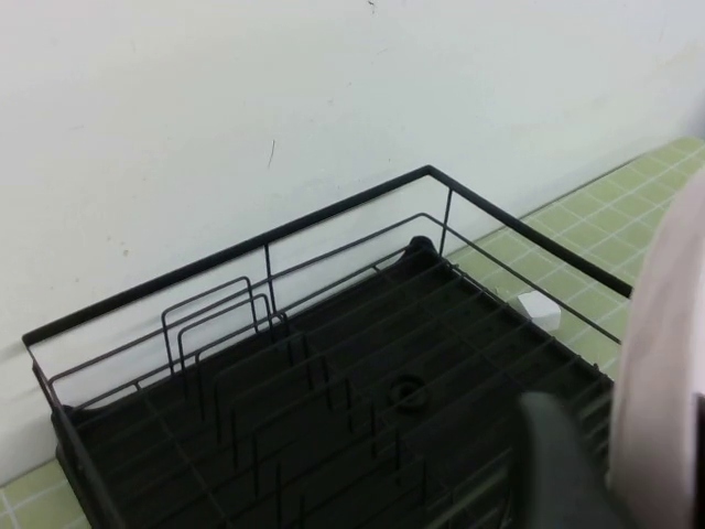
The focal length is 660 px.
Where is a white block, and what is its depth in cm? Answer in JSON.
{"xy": [534, 305], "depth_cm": 68.0}
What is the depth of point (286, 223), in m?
0.65
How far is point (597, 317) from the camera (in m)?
0.70
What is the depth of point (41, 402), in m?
0.58
